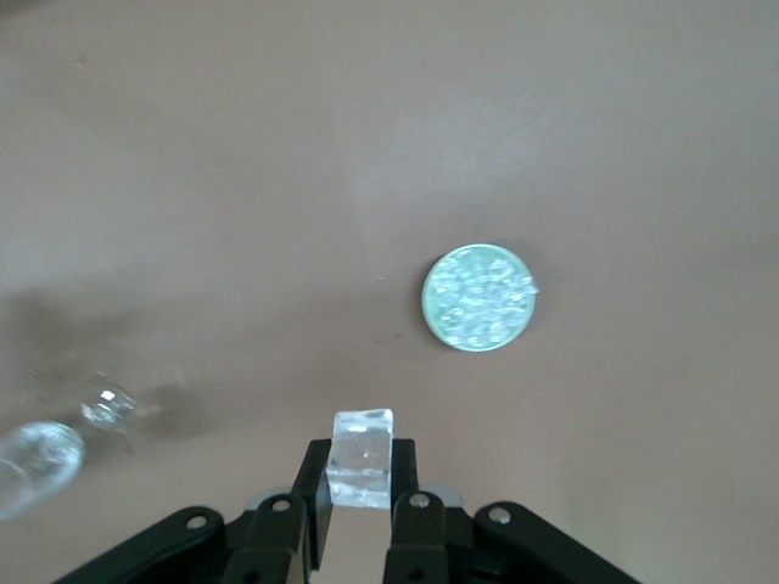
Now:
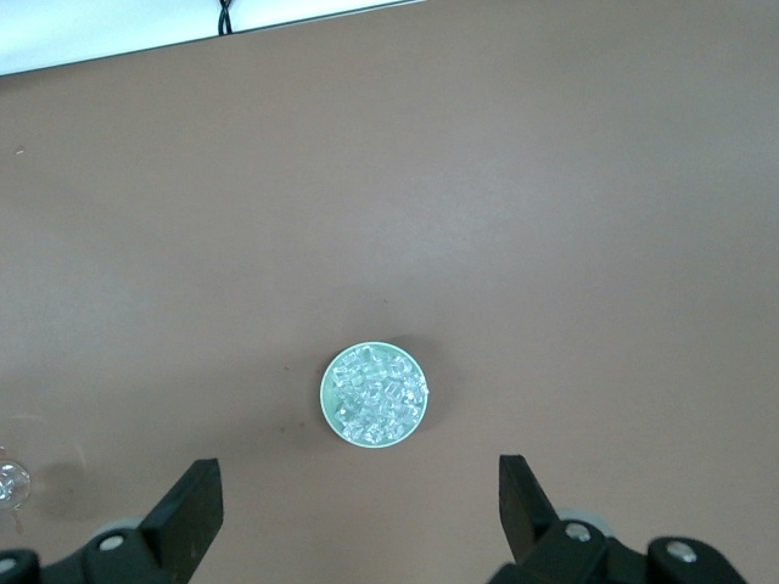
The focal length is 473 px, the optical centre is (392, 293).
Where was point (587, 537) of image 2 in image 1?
on the gripper
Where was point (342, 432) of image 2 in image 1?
[446, 338]
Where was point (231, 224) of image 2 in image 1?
[315, 131]
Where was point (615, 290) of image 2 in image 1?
[715, 181]
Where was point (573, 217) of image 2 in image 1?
[674, 105]
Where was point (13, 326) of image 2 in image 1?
[98, 252]
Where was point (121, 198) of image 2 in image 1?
[195, 110]
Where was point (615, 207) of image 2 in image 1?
[718, 92]
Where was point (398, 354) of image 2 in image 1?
[500, 256]
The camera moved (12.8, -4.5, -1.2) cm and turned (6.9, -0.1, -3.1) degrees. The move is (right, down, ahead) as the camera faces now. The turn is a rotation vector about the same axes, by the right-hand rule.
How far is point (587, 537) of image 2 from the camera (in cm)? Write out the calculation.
Same point in image 1: it moves with the camera, so can't triangulate
Depth by eye: about 10.1 cm
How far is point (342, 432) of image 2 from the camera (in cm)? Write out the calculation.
Same point in image 1: (446, 338)
Lens distortion: small
Without the rotation = (446, 338) rotated by (-6.9, 0.1, 3.1) degrees = (444, 399)
Shift in x = 444 - 342 = 102 px
Pixels from centre = 444 - 392 = 52 px
Depth = (focal length * move right - pixels from centre * move ahead) / shift = (473 * 12.8 - 52 * (-1.2)) / 102 = (6054.4 - (-62.4)) / 102 = 6116.8 / 102 = 60.0 cm
